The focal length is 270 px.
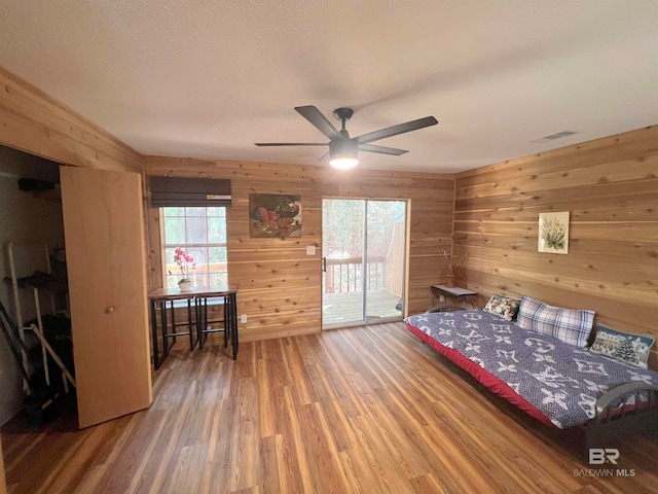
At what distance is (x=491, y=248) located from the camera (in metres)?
4.05

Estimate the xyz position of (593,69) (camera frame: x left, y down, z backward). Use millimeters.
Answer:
(-1474, -987, -1520)

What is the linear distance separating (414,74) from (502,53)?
42cm

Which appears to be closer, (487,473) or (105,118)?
(487,473)

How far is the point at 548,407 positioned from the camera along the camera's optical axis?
1985 mm

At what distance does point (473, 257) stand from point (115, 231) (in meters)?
4.61

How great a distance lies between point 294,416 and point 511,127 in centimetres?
319

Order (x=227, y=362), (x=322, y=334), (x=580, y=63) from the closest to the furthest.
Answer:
(x=580, y=63) → (x=227, y=362) → (x=322, y=334)

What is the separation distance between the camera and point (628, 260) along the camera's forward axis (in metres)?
2.58

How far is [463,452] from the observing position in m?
1.99

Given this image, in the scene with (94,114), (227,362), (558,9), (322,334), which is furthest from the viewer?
(322,334)

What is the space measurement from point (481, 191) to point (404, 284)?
1.90 meters

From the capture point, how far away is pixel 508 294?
383 cm

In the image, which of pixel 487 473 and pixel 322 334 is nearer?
pixel 487 473

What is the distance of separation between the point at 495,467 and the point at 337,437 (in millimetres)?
1095

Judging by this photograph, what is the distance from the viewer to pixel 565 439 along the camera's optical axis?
2.07 metres

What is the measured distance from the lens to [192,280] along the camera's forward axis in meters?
3.74

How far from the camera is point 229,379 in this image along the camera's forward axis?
292 centimetres

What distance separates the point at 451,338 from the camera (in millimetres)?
3123

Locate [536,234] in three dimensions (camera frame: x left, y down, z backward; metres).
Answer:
(-2.60, -0.16, -3.43)

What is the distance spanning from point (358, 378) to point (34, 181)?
3.59 m

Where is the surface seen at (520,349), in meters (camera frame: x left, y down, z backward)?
(-1.96, 1.05, -2.79)

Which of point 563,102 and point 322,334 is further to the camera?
point 322,334
